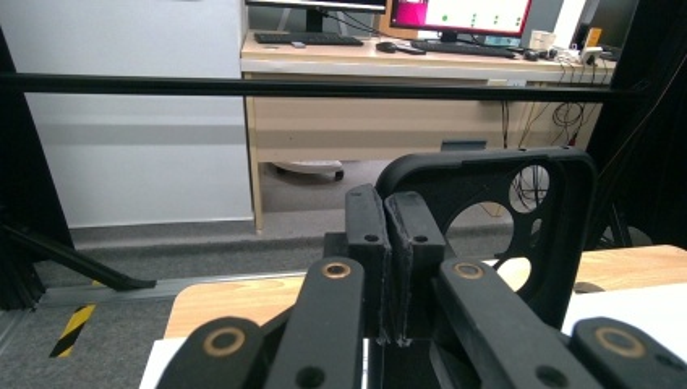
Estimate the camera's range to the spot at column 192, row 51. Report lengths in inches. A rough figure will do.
Roughly 44 inches from the viewpoint.
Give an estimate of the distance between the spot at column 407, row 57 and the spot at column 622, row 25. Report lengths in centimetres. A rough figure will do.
Roughly 135 centimetres.
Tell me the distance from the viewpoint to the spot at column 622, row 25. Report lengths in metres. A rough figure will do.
1.81 metres.
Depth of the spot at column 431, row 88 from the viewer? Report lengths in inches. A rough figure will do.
41 inches or so.
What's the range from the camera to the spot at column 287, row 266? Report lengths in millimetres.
Looks like 1365 millimetres.
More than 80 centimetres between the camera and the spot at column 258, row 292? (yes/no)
no
